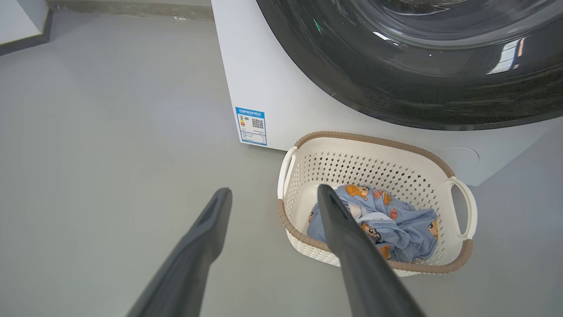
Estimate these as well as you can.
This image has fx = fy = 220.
Operator: What is the depth value of the washing machine at <281, 88> in centimeters? Round it. Reply in plain English.
Robot: 38 centimetres, roughly.
Operator: What is the distance between the camera and the spot at <523, 180> in centimeters? Round it. Reply in plain English.
Robot: The spot at <523, 180> sits about 51 centimetres away.
Operator: Say the depth of the spot at <476, 39>. Report lengths in centimeters. Round it. Reply in plain English.
Robot: I'd say 26 centimetres.
